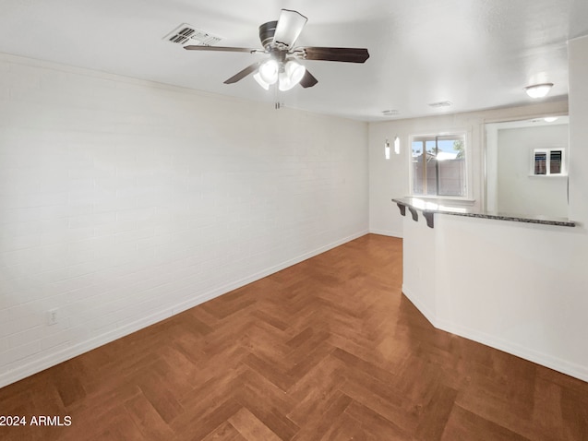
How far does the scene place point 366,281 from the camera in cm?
402

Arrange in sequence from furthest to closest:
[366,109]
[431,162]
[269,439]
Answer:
[431,162] > [366,109] > [269,439]

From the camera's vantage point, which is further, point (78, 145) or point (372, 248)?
point (372, 248)

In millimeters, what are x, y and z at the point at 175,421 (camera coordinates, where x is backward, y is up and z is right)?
(-1874, -1295, -761)

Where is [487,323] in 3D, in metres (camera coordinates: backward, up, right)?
(-2.56, -0.91, 1.71)

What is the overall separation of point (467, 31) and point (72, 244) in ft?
11.4

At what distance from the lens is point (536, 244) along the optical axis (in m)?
2.27

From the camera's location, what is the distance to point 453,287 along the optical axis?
275 centimetres

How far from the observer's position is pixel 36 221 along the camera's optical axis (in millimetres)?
2345

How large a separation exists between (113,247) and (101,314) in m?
0.63

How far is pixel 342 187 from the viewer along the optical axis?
5.86 metres

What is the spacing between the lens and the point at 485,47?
7.38ft

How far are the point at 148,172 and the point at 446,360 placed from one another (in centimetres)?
324

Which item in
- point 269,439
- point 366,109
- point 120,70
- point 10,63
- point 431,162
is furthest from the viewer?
point 431,162

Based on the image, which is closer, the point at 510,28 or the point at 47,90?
the point at 510,28

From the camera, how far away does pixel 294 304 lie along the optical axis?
11.2 feet

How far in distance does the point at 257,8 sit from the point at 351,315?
2800mm

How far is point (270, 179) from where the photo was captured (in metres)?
4.26

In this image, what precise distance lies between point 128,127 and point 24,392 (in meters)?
2.31

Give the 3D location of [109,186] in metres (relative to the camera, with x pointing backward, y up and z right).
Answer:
(-2.72, 0.31, -1.73)

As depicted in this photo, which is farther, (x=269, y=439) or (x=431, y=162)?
(x=431, y=162)

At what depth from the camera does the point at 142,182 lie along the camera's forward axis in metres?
2.94

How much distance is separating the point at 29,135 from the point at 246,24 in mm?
1901
